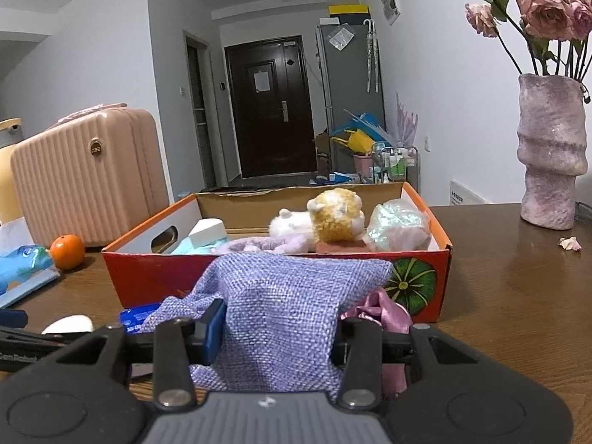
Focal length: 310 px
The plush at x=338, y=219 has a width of 53 mm.
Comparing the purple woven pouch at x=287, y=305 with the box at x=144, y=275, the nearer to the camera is the purple woven pouch.
